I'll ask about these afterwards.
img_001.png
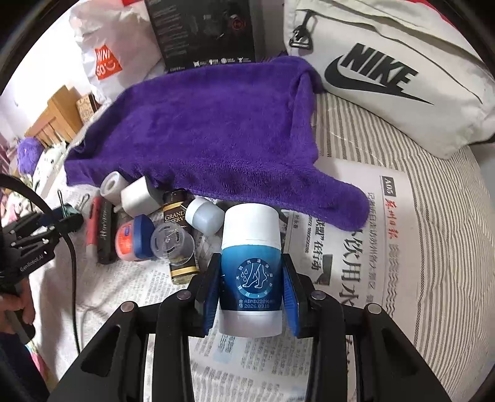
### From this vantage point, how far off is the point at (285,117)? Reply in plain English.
19.2 centimetres from the camera.

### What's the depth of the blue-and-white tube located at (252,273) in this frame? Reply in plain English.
Around 9.0 centimetres.

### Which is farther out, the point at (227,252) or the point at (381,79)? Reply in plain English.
The point at (381,79) is further.

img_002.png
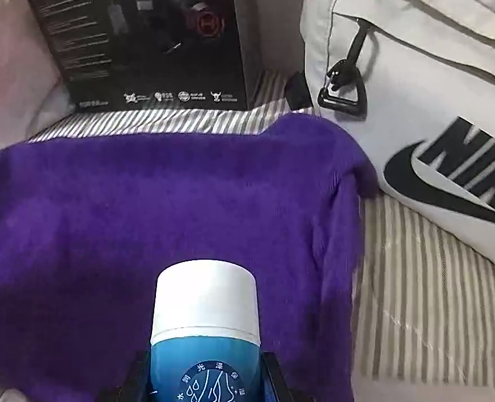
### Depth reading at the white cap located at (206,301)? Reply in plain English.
The camera is 9.8 centimetres from the white cap located at (206,301).

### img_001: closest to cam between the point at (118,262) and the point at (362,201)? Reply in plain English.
I'd say the point at (362,201).

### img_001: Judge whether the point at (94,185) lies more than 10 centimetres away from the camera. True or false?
True

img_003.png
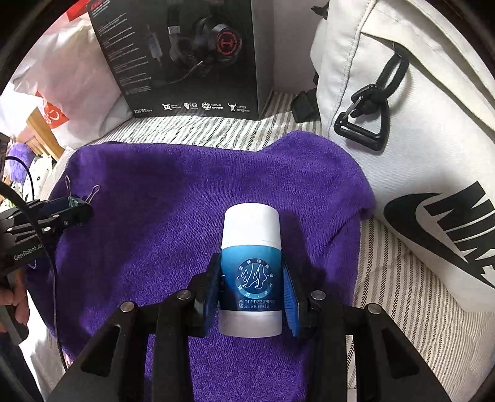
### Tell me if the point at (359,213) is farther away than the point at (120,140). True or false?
False

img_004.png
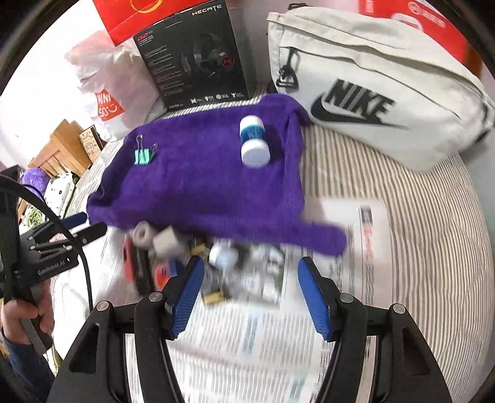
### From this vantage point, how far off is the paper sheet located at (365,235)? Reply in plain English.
I'd say 17.3 centimetres.

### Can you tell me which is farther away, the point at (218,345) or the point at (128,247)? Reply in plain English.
That would be the point at (128,247).

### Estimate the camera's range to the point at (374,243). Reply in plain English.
It's 16.7 centimetres away.

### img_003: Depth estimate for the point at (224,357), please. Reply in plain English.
That's 9.8 centimetres.

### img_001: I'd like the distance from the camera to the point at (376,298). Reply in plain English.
10.3 centimetres, roughly.

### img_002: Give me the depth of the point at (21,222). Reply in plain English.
Estimated at 27.0 centimetres.

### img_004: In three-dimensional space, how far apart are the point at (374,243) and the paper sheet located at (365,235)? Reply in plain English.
About 1.3 centimetres, straight-line.

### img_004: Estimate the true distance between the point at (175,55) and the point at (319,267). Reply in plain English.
About 43.6 centimetres apart.

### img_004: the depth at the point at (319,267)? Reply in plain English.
17.3 centimetres or so.

